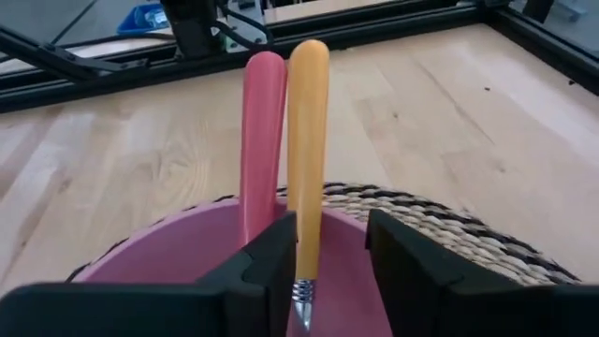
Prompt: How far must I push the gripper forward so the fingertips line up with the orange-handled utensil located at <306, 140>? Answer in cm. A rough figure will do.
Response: 2

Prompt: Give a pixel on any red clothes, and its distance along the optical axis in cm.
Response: not in this picture

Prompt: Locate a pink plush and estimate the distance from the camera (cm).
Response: not in the image

